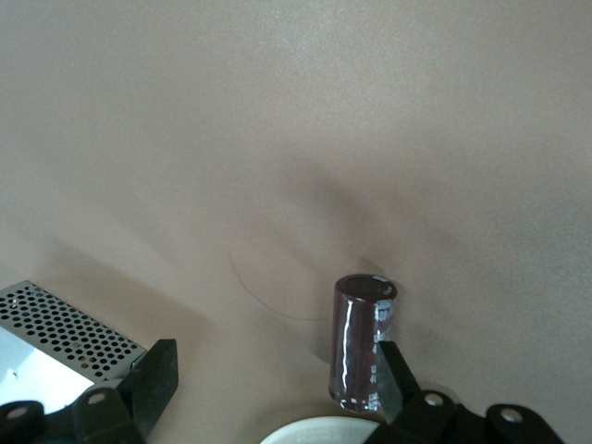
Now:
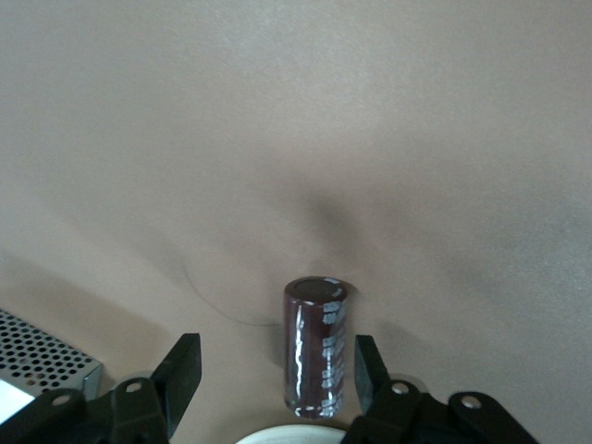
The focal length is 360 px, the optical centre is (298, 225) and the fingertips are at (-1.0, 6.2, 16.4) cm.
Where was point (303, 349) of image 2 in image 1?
[352, 344]
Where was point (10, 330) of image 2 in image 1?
[62, 315]
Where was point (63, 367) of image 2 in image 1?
[112, 352]
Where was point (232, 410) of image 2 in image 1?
[274, 400]
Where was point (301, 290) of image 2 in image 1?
[351, 287]
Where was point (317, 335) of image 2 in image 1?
[368, 331]
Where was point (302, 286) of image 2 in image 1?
[353, 283]
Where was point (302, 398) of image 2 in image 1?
[348, 391]
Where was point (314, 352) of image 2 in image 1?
[364, 348]
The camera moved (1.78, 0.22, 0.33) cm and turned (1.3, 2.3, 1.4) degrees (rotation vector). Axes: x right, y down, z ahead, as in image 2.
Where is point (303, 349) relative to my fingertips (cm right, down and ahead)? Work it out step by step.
Match in image 1: (352, 344)
Lens distortion: small
With the camera's turn undone = (352, 344) rotated by (-1.3, -2.3, -1.4) degrees = (341, 351)
Shift in x = 341 - 303 = 38 px
Pixels from centre = 341 - 298 = 43 px
Depth = (focal length × move right - pixels from centre × move ahead) / shift = (360 × 1.78 - 43 × 0.33) / 38 = (640.8 - 14.19) / 38 = 626.61 / 38 = 16.5 cm
Right of the camera = (x - centre x) × depth / focal length = (303 - 298) × 16.5 / 360 = 0.2 cm
Down from the camera = (y - centre y) × depth / focal length = (349 - 225) × 16.5 / 360 = 5.7 cm
Offset = (right, down, depth) - fingertips = (0.2, 5.7, 16.5) - (-1.0, 6.2, 16.4) = (1.2, -0.5, 0.1) cm
Between the fingers? yes
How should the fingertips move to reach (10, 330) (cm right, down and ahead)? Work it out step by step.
Match in image 1: (62, 315)
Lens distortion: small
With the camera's turn undone = (62, 315) rotated by (-1.3, -2.3, -1.4) degrees = (42, 333)
Shift in x = 42 - 10 = 32 px
Pixels from centre = 42 - 298 = -256 px
Depth = (focal length × move right - pixels from centre × move ahead) / shift = (360 × 1.78 - (-256) × 0.33) / 32 = (640.8 - (-84.48)) / 32 = 725.28 / 32 = 22.7 cm
Right of the camera ≈ -18.4 cm
Down from the camera ≈ 6.7 cm
Offset = (right, down, depth) - fingertips = (-18.4, 6.7, 22.7) - (-1.0, 6.2, 16.4) = (-17.4, 0.5, 6.3) cm
Between the fingers? no
